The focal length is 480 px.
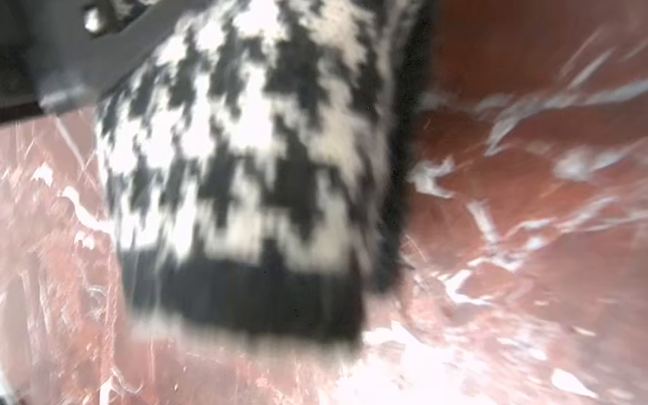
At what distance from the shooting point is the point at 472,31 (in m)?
0.174

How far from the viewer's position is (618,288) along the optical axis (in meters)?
0.152

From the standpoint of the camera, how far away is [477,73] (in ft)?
0.570

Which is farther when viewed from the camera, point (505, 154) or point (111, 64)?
point (505, 154)

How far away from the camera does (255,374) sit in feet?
0.807

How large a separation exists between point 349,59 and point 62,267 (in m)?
0.388

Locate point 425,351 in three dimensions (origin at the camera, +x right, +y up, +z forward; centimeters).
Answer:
(3.4, -4.9, 18.7)

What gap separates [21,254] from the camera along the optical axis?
473mm

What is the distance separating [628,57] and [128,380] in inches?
12.73

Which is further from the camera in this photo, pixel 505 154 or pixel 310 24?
pixel 505 154

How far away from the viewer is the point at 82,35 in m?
0.132

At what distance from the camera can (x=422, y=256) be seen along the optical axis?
0.615 ft

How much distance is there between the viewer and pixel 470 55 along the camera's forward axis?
0.574 ft

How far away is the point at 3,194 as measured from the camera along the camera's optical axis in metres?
0.518

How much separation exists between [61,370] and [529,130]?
1.352 ft

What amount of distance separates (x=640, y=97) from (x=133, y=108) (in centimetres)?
14.1

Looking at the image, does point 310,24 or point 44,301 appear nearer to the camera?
point 310,24

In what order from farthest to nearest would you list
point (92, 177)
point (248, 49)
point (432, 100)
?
point (92, 177)
point (432, 100)
point (248, 49)

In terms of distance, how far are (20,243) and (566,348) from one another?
0.507m

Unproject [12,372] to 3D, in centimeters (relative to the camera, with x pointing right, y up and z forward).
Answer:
(-33.9, -17.2, 49.3)

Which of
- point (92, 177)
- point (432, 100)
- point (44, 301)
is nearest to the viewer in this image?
point (432, 100)

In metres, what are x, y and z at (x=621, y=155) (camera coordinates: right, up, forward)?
(0.081, 0.013, 0.151)

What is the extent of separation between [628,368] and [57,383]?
1.394 ft
